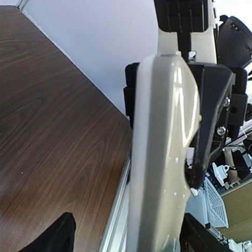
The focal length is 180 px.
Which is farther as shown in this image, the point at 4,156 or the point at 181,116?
the point at 4,156

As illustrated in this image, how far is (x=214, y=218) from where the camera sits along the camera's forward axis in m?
0.85

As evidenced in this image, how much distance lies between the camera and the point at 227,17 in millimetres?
161

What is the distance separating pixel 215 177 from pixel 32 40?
1373 millimetres

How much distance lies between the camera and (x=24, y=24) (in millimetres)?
477

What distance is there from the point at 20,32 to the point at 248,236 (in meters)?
3.00

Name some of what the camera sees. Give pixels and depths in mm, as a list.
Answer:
- remote control [162,157]: 55 mm

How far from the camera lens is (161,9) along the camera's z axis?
0.313 ft

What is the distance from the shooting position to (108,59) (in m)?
0.62

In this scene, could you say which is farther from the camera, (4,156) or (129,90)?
(4,156)

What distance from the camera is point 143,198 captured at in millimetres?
56

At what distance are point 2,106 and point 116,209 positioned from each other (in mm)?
330

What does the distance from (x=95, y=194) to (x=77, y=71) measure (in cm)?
41.2

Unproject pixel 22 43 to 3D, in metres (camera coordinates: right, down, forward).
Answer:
(-0.306, -0.246, 0.425)

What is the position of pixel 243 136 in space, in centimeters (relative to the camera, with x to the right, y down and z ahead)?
(48.5, 4.1, 62.1)

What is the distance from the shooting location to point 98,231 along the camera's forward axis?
0.994 feet

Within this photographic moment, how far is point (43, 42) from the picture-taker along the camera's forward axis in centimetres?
51.1

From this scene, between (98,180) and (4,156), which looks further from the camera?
(98,180)
